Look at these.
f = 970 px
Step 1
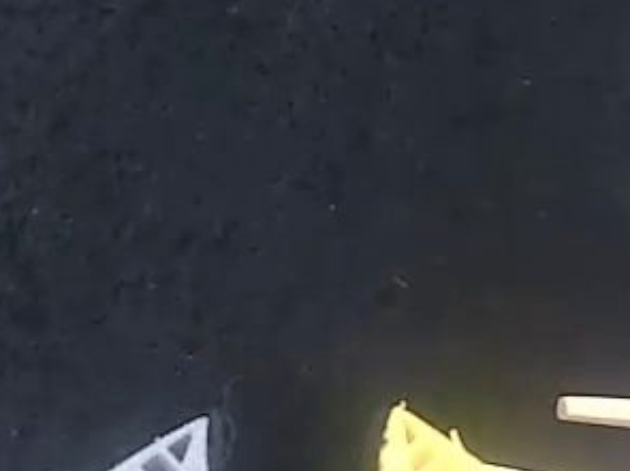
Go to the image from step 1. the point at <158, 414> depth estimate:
14.8 centimeters.
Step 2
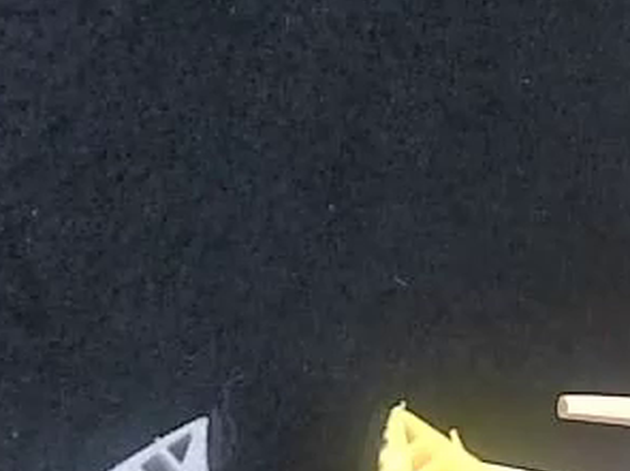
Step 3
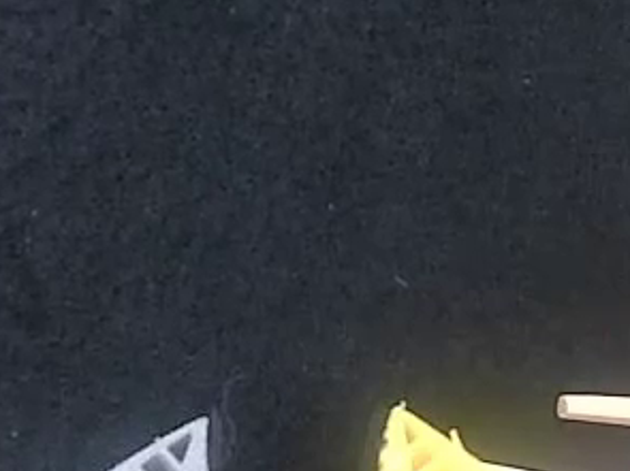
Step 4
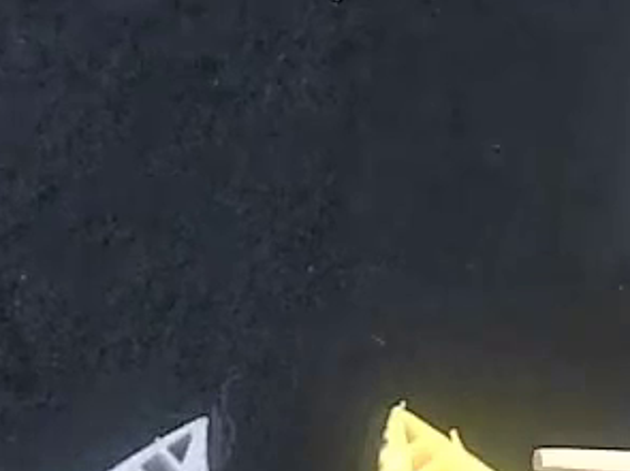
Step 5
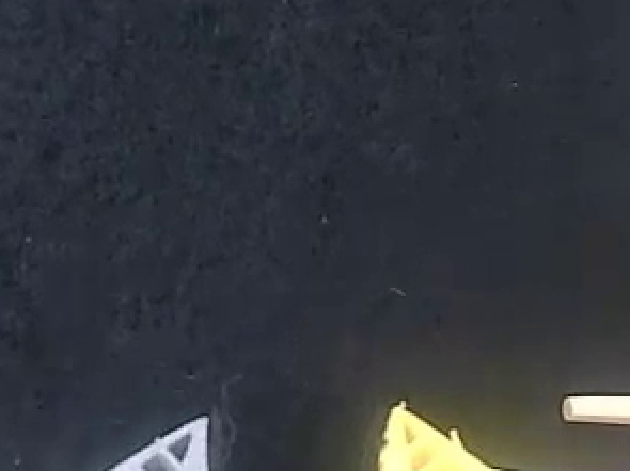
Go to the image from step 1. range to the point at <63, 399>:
14.5 centimeters.
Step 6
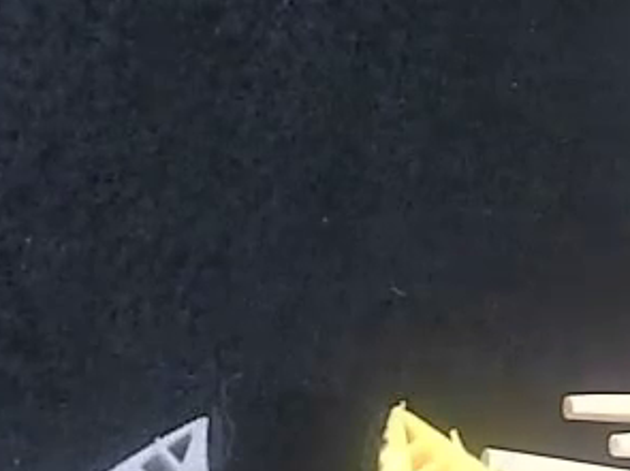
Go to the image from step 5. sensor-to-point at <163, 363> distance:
15.0 centimeters.
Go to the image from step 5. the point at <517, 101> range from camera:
17.2 centimeters.
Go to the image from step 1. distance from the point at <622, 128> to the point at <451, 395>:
5.8 centimeters.
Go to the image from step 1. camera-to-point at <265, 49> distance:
16.5 centimeters.
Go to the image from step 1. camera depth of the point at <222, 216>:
15.7 centimeters.
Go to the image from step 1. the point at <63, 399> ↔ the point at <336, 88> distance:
6.8 centimeters.
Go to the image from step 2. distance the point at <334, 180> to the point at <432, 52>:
3.0 centimeters.
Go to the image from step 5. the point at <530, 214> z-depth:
16.6 centimeters.
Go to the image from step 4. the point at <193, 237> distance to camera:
16.3 centimeters.
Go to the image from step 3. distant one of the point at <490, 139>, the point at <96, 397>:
The point at <490, 139>.
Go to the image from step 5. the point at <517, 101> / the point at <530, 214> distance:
2.1 centimeters.
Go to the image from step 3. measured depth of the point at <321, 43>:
16.7 centimeters.
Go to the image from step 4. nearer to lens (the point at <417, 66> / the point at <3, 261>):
The point at <3, 261>.
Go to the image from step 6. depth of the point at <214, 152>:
16.0 centimeters.
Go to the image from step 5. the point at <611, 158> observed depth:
17.2 centimeters.
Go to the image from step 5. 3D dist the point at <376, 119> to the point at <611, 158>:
4.2 centimeters.
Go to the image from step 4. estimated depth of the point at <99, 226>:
16.0 centimeters.
